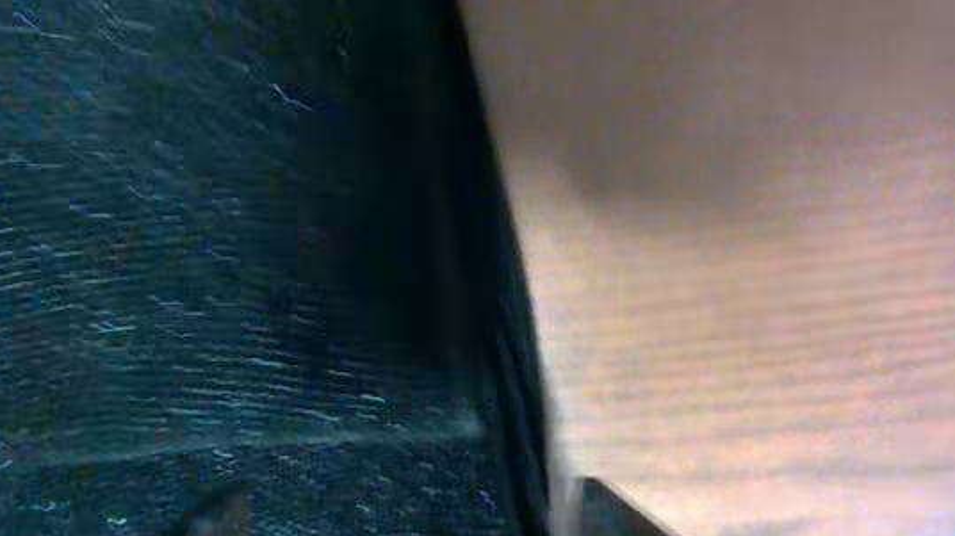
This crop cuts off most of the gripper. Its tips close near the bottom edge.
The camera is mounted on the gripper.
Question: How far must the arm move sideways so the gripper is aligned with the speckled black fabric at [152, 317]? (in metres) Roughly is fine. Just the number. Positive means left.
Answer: +0.08

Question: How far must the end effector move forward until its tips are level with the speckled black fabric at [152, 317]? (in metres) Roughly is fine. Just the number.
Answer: 0.09

